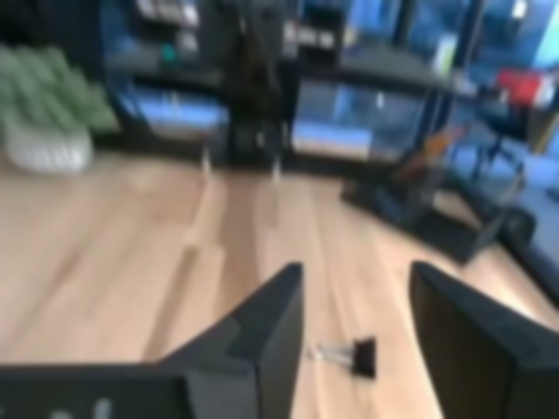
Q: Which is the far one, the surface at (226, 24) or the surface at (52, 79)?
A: the surface at (52, 79)
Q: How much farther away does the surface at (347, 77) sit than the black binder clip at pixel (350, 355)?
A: ~555 mm
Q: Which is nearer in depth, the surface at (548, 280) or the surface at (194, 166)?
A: the surface at (548, 280)
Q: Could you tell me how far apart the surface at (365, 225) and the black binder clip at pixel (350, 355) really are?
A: ~230 mm
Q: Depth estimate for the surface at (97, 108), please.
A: ~519 mm
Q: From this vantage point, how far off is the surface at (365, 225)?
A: ~520 mm
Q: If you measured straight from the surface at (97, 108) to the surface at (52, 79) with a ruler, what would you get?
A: ~56 mm
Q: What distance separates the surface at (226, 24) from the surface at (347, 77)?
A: ~569 mm
